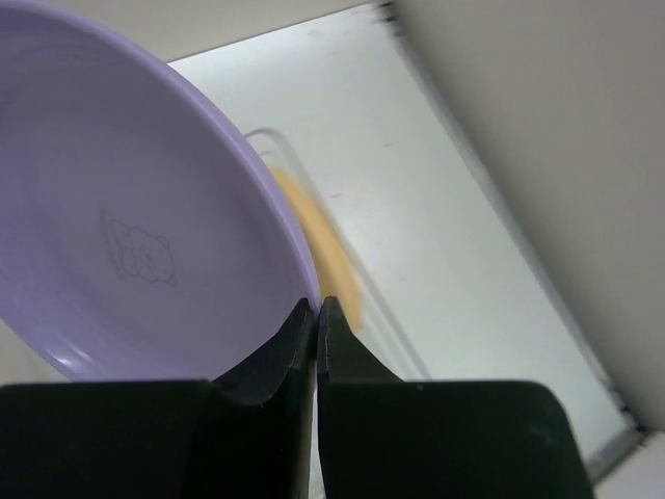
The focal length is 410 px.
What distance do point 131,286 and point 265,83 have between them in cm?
44.7

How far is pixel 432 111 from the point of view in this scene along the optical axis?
611mm

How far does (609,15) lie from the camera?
37.8cm

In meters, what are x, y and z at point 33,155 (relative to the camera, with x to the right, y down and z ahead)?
(-0.124, -0.040, 0.167)

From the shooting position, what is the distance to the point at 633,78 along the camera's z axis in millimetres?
385

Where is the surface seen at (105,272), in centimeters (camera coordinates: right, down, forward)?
(-10.6, 0.9, 18.9)

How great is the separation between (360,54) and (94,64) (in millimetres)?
540

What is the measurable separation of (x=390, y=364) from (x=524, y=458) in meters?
0.485

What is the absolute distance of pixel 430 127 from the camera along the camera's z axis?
602mm

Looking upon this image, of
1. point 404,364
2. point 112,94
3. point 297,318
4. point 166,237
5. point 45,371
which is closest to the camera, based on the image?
point 297,318

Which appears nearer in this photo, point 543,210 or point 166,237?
point 166,237

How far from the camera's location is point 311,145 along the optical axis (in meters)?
0.552

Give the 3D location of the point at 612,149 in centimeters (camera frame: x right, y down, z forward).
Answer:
(29.5, -11.0, 43.2)

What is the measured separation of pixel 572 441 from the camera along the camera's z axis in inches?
1.25

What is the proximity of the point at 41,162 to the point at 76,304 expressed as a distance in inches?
2.75

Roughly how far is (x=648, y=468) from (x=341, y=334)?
0.645 m

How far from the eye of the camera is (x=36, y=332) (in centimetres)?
19.8

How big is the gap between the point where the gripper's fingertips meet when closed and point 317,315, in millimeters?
24

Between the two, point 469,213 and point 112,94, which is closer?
point 112,94

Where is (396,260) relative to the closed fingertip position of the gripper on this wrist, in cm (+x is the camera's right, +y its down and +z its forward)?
(8.5, -0.9, 38.6)

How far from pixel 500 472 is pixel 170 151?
0.485 feet

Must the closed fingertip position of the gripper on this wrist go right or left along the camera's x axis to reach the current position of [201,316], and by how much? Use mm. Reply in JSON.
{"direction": "left", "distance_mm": 54}

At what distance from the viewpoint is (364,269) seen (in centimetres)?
52.2

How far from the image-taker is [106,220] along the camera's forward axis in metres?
0.175

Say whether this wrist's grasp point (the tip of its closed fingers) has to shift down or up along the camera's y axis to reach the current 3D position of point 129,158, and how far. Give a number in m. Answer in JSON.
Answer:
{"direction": "up", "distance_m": 0.055}

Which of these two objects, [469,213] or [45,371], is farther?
[469,213]

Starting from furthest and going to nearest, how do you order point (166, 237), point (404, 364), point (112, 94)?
point (404, 364)
point (166, 237)
point (112, 94)
